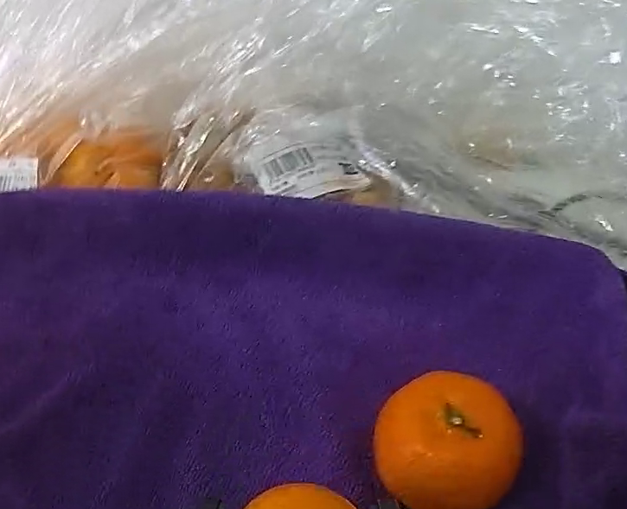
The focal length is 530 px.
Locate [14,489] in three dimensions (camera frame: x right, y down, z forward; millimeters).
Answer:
(-102, 74, 146)

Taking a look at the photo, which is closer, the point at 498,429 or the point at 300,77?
the point at 498,429

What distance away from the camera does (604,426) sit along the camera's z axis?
0.427ft

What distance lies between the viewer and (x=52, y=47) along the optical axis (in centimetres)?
29.4

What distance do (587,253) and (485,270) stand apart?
0.041 meters

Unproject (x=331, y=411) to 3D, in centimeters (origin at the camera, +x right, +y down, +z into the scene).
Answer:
(0.6, 5.1, 16.7)

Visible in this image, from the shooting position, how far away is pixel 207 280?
0.737 feet

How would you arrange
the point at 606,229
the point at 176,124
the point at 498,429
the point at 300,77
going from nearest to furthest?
the point at 498,429 → the point at 606,229 → the point at 300,77 → the point at 176,124

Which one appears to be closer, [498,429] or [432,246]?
[498,429]

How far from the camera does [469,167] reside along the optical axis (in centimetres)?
25.4

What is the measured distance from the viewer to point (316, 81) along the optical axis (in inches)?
10.72

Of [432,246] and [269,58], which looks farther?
[269,58]

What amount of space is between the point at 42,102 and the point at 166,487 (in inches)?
10.38

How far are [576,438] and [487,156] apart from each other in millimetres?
169

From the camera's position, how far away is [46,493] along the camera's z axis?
0.479 ft

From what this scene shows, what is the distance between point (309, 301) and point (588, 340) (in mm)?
107

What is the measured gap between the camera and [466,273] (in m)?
0.196

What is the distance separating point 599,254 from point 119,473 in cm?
18.8

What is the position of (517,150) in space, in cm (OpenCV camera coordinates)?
(10.9, -6.1, 27.4)

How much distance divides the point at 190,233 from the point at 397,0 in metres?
0.157

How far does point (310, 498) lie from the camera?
0.320ft

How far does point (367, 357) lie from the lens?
18.6cm

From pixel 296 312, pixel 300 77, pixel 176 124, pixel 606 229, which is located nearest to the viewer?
pixel 296 312
